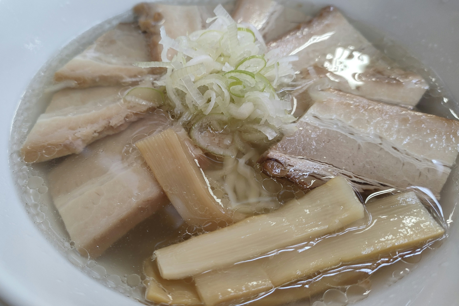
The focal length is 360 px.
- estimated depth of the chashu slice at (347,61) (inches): 6.8
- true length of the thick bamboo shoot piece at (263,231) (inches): 2.7
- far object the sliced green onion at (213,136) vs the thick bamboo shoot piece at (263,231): sliced green onion
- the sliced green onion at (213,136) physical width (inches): 0.6
